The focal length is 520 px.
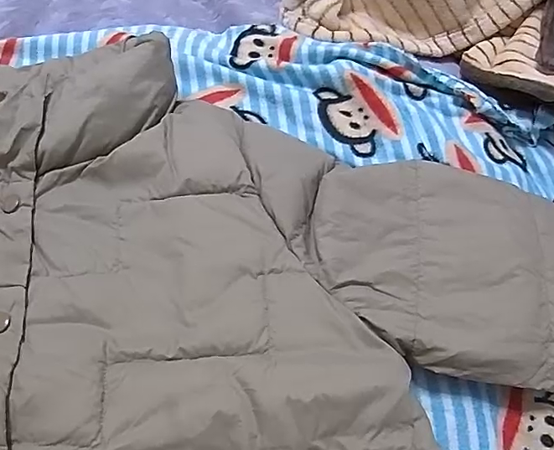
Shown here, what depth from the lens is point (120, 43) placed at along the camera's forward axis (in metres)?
0.43

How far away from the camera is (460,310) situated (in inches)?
12.66

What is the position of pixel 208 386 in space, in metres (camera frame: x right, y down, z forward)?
(-0.038, 0.091, 0.281)

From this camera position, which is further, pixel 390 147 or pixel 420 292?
pixel 390 147

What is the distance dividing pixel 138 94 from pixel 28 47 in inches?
7.03

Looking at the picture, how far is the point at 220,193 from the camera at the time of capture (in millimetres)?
368

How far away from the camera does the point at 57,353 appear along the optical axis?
289mm

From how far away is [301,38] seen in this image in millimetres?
493

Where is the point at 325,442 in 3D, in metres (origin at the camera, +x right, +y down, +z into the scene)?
(0.030, 0.120, 0.272)

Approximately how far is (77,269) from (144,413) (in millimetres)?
117

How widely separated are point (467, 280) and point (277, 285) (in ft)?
0.43

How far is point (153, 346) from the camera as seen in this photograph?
29.9 cm

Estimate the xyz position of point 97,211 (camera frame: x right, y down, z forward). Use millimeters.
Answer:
(-129, -13, 364)

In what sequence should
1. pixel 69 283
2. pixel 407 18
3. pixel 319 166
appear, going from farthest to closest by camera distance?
pixel 407 18
pixel 319 166
pixel 69 283

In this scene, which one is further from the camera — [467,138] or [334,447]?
[467,138]

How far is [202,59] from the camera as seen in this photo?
0.48m

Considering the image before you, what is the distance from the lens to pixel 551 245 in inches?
14.18

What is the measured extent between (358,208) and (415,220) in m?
0.04

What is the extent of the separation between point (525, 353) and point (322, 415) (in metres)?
0.14

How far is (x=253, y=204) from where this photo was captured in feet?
1.20

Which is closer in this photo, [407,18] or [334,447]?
[334,447]

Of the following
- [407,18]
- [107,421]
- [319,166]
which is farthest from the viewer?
[407,18]

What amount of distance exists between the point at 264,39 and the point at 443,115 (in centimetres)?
18.3
